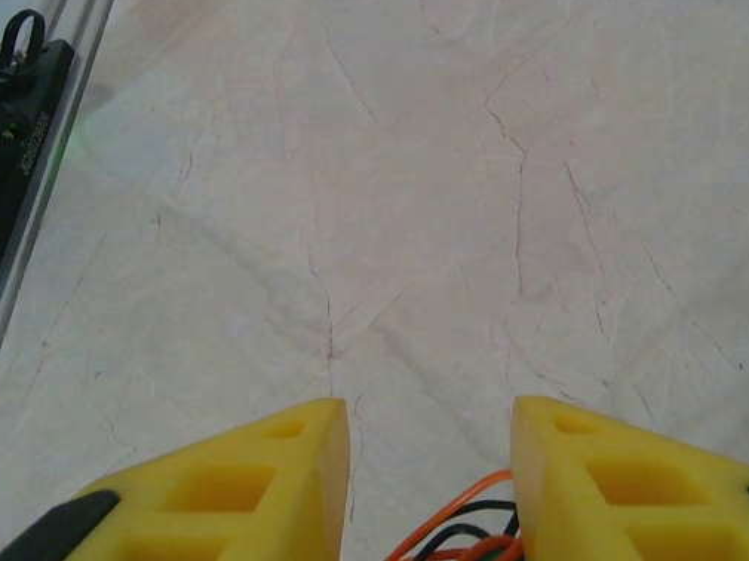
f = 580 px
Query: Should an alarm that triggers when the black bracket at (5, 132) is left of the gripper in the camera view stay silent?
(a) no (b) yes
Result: (a) no
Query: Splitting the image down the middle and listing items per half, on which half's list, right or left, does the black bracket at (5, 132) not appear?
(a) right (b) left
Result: (a) right
